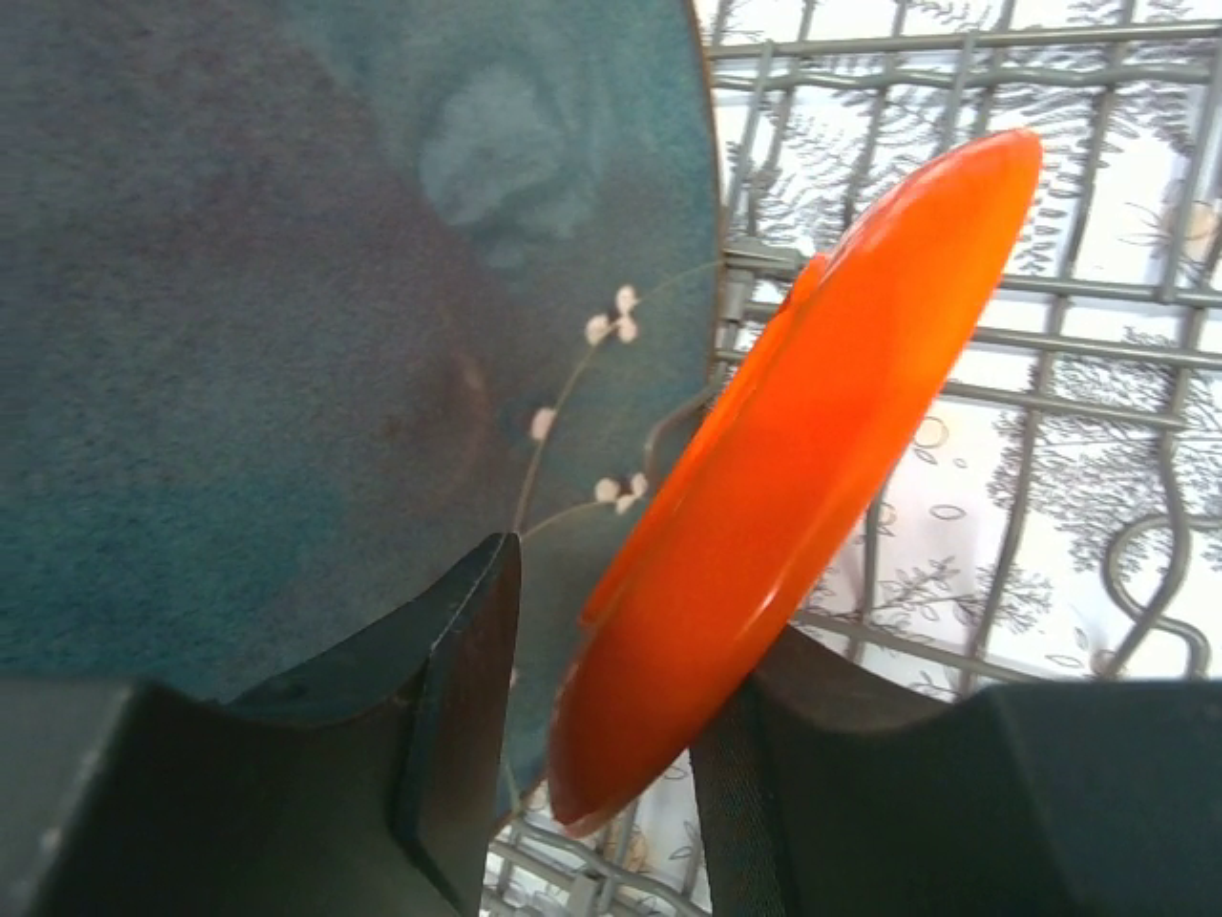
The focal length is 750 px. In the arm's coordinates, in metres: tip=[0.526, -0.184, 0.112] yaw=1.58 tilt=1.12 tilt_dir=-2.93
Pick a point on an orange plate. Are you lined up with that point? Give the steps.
Orange plate: at (770, 488)
Spot straight below the gripper: (702, 577)
Offset right in the picture ~ 0.045 m
Offset up in the picture ~ 0.003 m
Picture right, in the arm's axes = (cos(yaw), sin(yaw)) = (cos(1.58), sin(1.58)) = (-0.009, 1.000)
Picture up, in the arm's axes = (-sin(yaw), cos(yaw)) = (-1.000, -0.009)
Move = offset right * picture right + offset up * picture up = 0.045 * (-0.009, 1.000) + 0.003 * (-1.000, -0.009) = (-0.003, 0.045) m
New position = tip + move = (0.526, -0.184) + (-0.003, 0.045) = (0.523, -0.139) m
Distance to move = sqrt((-0.003)**2 + 0.045**2) = 0.045 m
Lined up (within 0.02 m)? 0.045 >= 0.02, so no
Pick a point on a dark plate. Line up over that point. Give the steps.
Dark plate: at (325, 237)
Spot straight below the gripper: (702, 577)
Offset right in the picture ~ -0.025 m
Offset up in the picture ~ 0.049 m
Picture right, in the arm's axes = (cos(yaw), sin(yaw)) = (cos(1.58), sin(1.58)) = (-0.009, 1.000)
Picture up, in the arm's axes = (-sin(yaw), cos(yaw)) = (-1.000, -0.009)
Move = offset right * picture right + offset up * picture up = -0.025 * (-0.009, 1.000) + 0.049 * (-1.000, -0.009) = (-0.049, -0.025) m
New position = tip + move = (0.526, -0.184) + (-0.049, -0.025) = (0.477, -0.209) m
Distance to move = sqrt((-0.049)**2 + (-0.025)**2) = 0.055 m
Lined up to begin with (within 0.02 m)? 0.055 >= 0.02, so no
